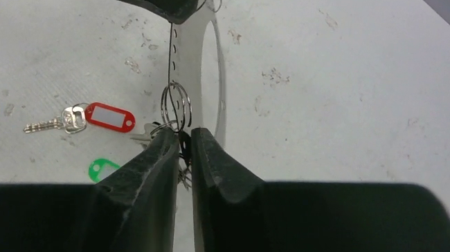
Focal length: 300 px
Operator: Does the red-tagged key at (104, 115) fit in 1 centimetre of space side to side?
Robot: nope
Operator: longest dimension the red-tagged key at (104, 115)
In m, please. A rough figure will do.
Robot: 0.05 metres
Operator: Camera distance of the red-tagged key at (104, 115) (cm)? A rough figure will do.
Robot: 29 centimetres
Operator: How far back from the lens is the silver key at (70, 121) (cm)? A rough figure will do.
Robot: 28 centimetres
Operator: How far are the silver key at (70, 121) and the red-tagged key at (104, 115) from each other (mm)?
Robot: 32 millimetres
